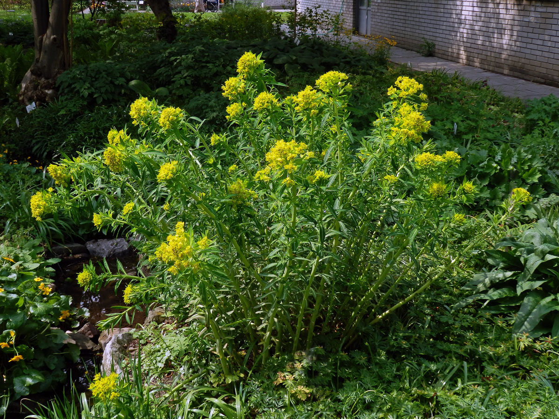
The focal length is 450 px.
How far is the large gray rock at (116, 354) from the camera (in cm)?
307.2
